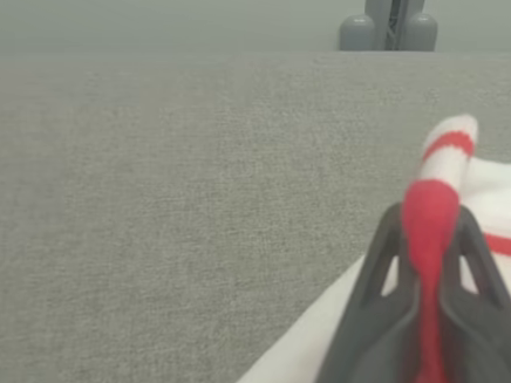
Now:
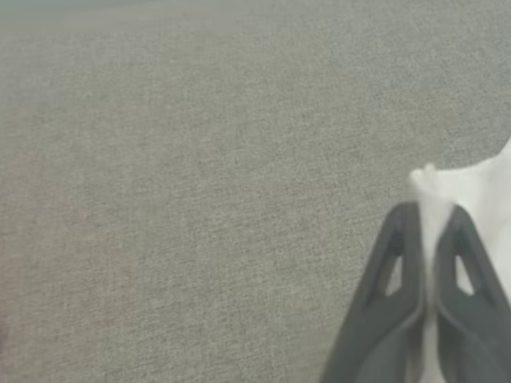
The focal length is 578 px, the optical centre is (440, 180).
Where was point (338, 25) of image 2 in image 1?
[154, 115]
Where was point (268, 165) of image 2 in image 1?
out of view
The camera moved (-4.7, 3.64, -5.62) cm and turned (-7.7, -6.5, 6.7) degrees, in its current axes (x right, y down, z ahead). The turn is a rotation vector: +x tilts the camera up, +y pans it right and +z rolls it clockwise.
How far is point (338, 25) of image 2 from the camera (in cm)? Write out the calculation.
Same point in image 1: (154, 115)
Lens distortion: small
With the camera's turn undone = (154, 115) rotated by (7.7, 6.5, -6.7) degrees = (217, 69)
Disparity in x = 217 - 338 = -121 px
Pixels from centre = 217 - 440 = -223 px
Depth = (focal length * move right - pixels from centre * move ahead) / disparity = (578 * (-4.7) - (-223) * (-5.62)) / (-121) = (-2716.6 - 1253.26) / (-121) = -3969.86 / (-121) = 32.8 cm
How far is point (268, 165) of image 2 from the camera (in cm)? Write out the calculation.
Same point in image 1: out of view, so can't triangulate
Estimated depth ~ 24.6 cm
